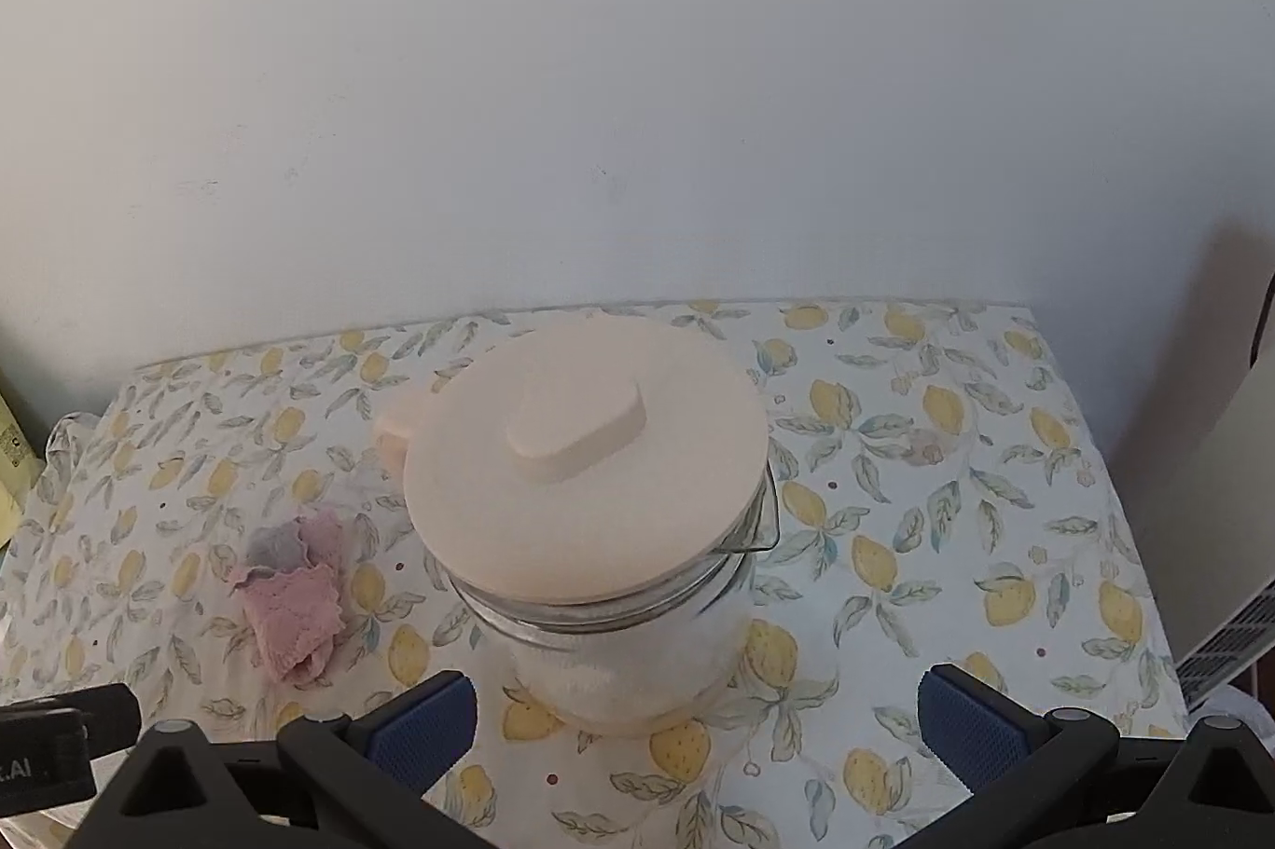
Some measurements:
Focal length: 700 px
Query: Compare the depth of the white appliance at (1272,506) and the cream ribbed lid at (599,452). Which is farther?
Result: the white appliance
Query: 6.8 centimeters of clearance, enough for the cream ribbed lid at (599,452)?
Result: no
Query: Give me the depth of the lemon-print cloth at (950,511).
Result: 44.5 centimeters
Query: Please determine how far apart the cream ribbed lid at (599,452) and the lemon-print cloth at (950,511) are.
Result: 27.7 centimeters
